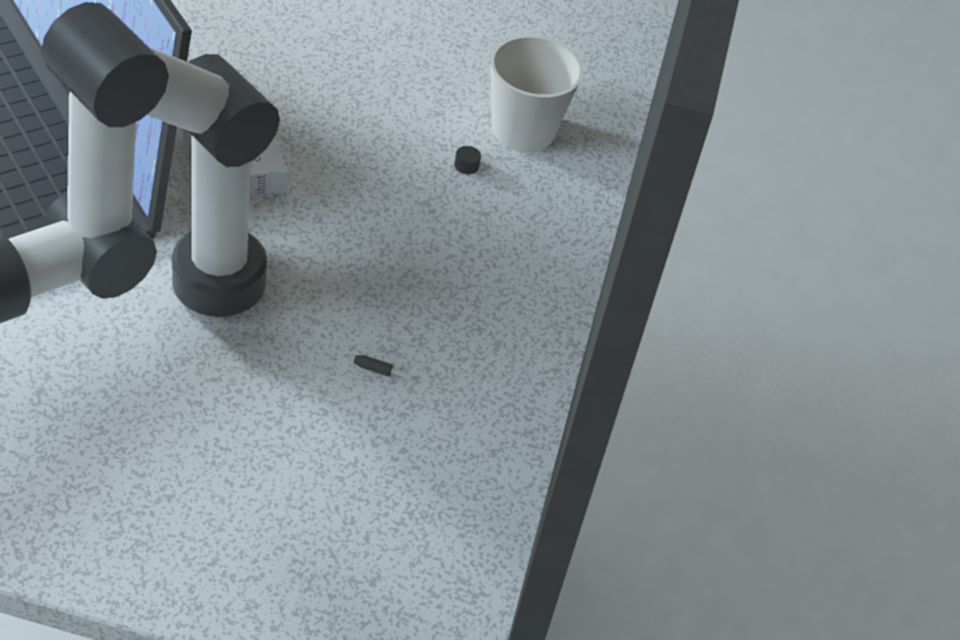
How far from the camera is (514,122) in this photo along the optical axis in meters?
1.428

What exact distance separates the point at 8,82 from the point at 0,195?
13.7 cm

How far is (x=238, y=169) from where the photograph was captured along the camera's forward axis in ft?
3.903

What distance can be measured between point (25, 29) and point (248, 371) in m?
0.427

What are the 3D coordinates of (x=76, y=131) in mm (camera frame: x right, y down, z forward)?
(-265, -124, 1075)

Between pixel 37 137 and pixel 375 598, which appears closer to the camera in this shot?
pixel 375 598

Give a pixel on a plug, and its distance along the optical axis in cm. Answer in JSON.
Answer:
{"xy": [378, 366], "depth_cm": 126.3}

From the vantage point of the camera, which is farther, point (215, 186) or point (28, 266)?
point (215, 186)

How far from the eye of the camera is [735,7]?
0.703m

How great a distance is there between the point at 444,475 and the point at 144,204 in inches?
13.28

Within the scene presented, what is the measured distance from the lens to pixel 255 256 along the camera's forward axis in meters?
1.286

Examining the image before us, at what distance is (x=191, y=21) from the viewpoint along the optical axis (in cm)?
151.4

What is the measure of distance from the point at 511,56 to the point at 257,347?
1.215 ft

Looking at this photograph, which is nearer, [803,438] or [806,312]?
[803,438]

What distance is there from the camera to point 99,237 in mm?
1130

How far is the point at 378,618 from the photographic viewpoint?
3.704 ft

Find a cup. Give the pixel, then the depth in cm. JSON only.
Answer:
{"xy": [535, 75], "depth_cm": 146.9}

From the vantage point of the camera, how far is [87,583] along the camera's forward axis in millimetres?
1117

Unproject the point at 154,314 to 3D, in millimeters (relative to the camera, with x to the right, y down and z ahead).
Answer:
(-255, -4, 1279)
